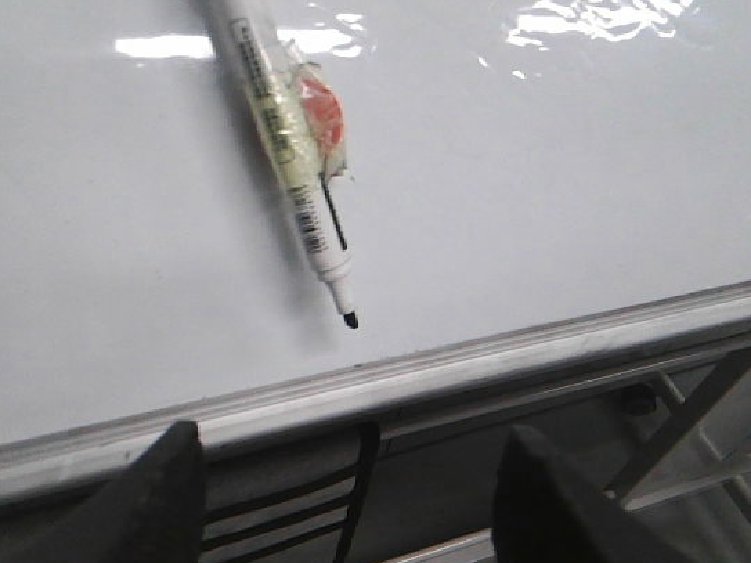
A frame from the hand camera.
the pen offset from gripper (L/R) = 2 centimeters left.
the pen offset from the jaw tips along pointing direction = 13 centimeters.
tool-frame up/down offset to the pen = 4 centimeters up.
